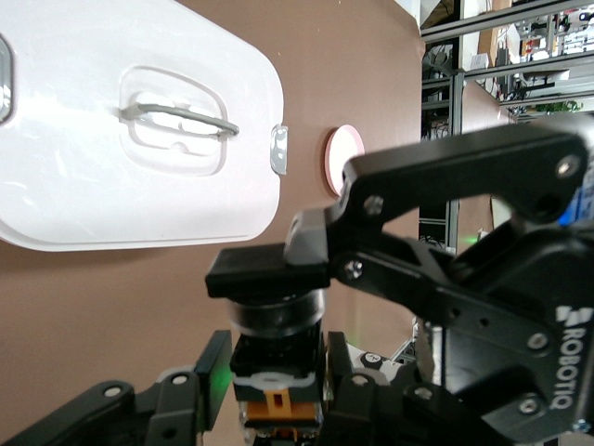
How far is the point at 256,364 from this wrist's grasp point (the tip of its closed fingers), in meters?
0.054

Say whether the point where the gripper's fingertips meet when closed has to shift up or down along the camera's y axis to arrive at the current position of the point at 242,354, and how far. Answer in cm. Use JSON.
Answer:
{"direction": "up", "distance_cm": 2.1}

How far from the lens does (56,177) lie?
10.59 inches

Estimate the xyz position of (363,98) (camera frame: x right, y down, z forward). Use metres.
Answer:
(0.171, -0.348, 0.968)

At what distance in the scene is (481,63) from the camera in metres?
1.777

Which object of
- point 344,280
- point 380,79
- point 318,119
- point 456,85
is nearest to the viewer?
point 344,280

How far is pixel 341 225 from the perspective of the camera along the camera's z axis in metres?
0.099

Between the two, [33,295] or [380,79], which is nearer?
[33,295]

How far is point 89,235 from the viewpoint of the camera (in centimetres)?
29.0

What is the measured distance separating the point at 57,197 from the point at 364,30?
920 mm

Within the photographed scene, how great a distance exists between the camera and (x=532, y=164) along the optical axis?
0.085 metres

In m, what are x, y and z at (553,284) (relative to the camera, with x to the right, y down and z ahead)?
(0.069, 0.016, 0.096)

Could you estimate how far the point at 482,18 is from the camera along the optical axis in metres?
1.118

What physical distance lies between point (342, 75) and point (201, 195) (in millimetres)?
642

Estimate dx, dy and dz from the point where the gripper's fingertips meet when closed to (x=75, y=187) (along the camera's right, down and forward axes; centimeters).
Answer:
(-16.6, -9.3, 11.6)

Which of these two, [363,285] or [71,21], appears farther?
[71,21]

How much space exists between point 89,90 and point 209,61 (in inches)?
5.32

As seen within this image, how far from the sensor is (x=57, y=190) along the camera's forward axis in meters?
0.270

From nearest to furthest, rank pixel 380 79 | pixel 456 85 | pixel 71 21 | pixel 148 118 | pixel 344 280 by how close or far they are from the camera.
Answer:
pixel 344 280, pixel 71 21, pixel 148 118, pixel 380 79, pixel 456 85

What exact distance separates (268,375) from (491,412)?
2.68 inches

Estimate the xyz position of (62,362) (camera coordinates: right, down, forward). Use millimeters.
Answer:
(-280, 160, 420)

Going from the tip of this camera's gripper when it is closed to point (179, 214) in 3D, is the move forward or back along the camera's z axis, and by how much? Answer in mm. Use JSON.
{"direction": "forward", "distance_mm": 193}

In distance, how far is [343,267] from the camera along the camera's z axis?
10.0cm

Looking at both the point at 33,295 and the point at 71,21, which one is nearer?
the point at 71,21

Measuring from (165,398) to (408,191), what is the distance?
9.1 cm

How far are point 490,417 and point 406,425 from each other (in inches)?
1.06

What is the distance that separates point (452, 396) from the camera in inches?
4.21
